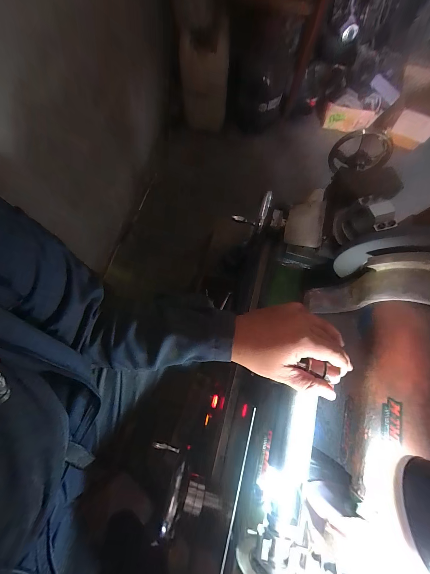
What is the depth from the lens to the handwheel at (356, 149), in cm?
56.9
